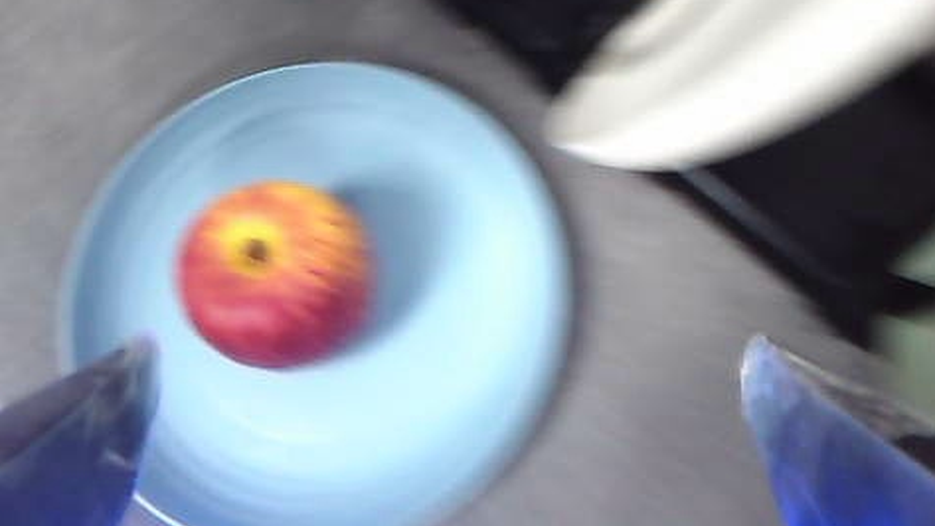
From the end effector fingertips to the plate at pixel (443, 313) it is 24 cm.
